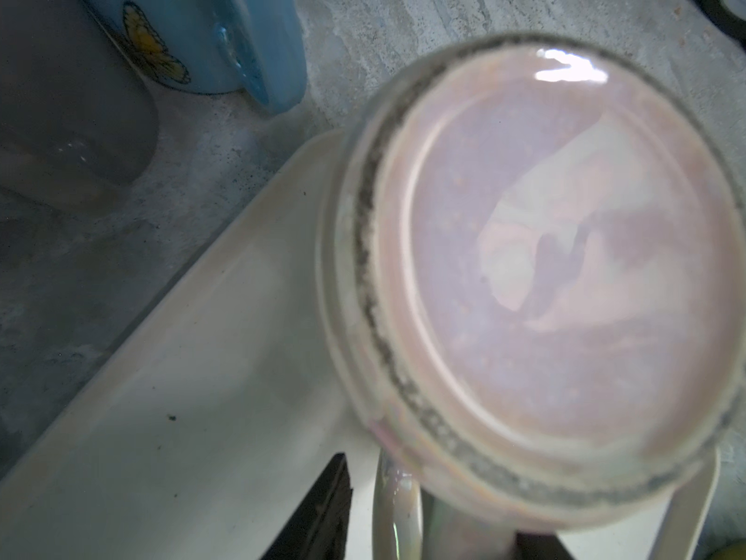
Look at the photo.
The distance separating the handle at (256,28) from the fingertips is 5in.
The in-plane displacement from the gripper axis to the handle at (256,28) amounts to 2in left and 4in up.
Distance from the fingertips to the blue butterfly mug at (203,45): 7in.
